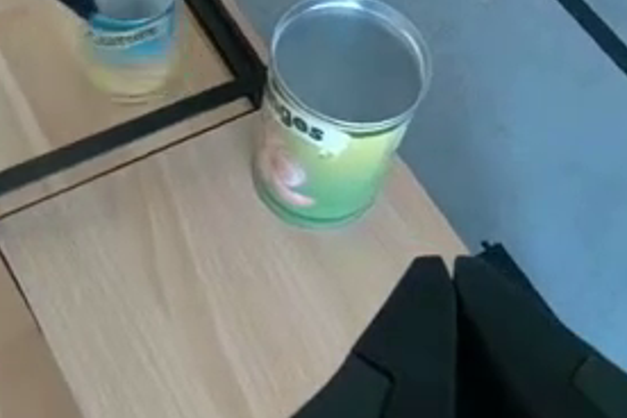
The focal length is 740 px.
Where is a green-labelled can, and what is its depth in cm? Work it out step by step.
Pixel: (348, 48)
Edge pixels: (265, 101), (407, 121)
Apparent size = √((407 - 265)² + (121 - 101)²) = 143 px
Physical size ≈ 6.0 cm
Depth = focal length × physical size / apparent size = 740 × 6.0 / 143 = 31.0 cm
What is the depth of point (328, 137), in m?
0.30
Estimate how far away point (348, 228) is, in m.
0.38
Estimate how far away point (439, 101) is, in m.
1.69
